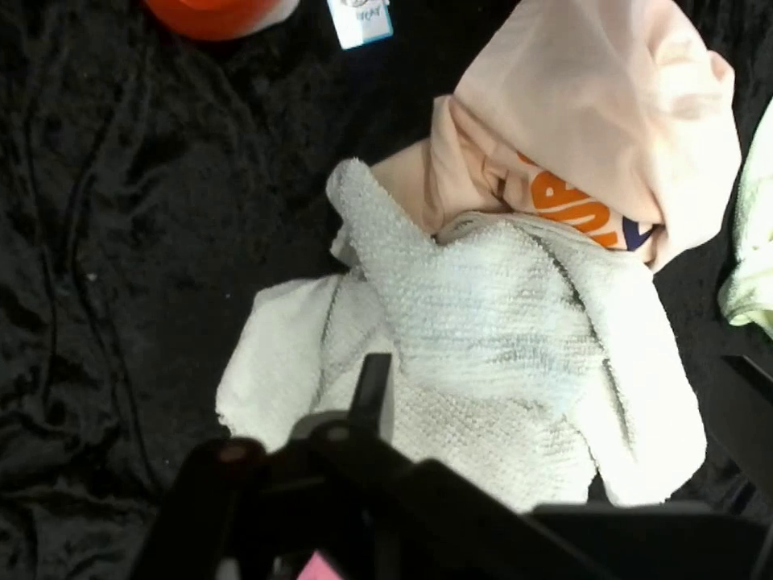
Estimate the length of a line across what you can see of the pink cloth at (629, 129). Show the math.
Physical size ≈ 18.5 cm
Endpoints: (438, 98), (738, 147)
Size in the image = √((738 − 438)² + (147 − 98)²) = 304 px
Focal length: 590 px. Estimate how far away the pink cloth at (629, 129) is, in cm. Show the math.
Depth = focal length × physical size / size in the image = 590 × 18.5 / 304 = 35.9 cm
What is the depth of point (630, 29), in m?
0.347
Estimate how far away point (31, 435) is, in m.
0.327
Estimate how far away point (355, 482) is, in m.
0.099
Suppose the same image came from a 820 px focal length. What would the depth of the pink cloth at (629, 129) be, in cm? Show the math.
Depth = focal length × physical size / size in the image = 820 × 18.5 / 304 = 49.9 cm
